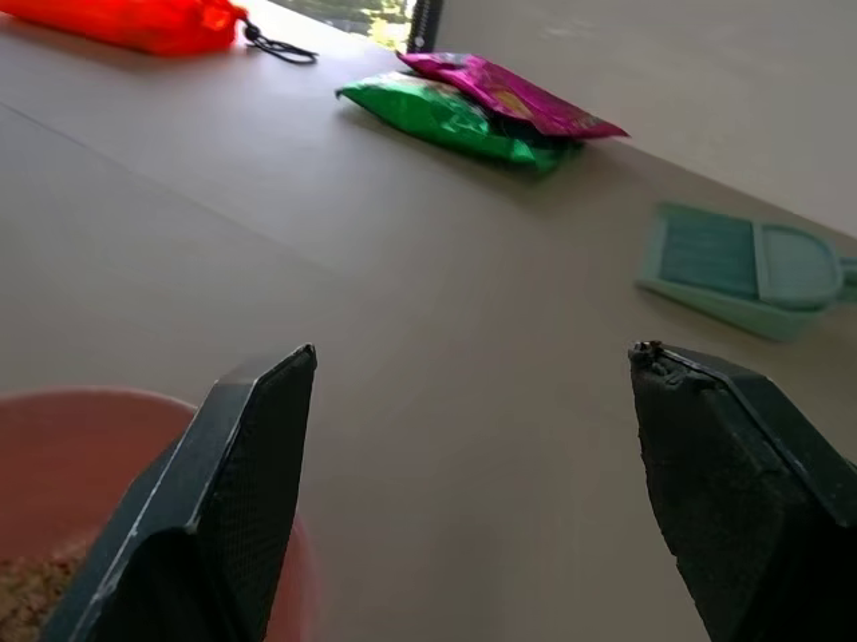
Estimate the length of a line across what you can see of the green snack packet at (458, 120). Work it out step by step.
Physical span ~ 18.6 cm
Edge pixels: (359, 81), (558, 161)
Span in pixels = sqrt((558 - 359)**2 + (161 - 81)**2) = 214 px
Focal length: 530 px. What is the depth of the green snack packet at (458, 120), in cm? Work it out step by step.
Distance = focal length * physical span / span in pixels = 530 * 18.6 / 214 = 46.1 cm
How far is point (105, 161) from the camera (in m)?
0.33
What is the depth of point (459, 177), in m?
0.42
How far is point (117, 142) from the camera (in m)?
0.35
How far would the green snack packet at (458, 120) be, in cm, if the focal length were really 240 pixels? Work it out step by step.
Distance = focal length * physical span / span in pixels = 240 * 18.6 / 214 = 20.9 cm
